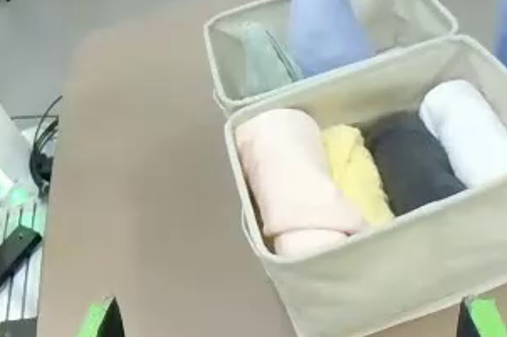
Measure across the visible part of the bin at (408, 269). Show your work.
Actual size ≈ 26.4 cm
Edge pixels: (364, 62), (448, 306)
Apparent size = √((448 − 364)² + (306 − 62)²) = 258 px
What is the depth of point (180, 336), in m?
0.608
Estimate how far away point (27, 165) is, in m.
1.114
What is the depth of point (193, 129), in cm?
86.3
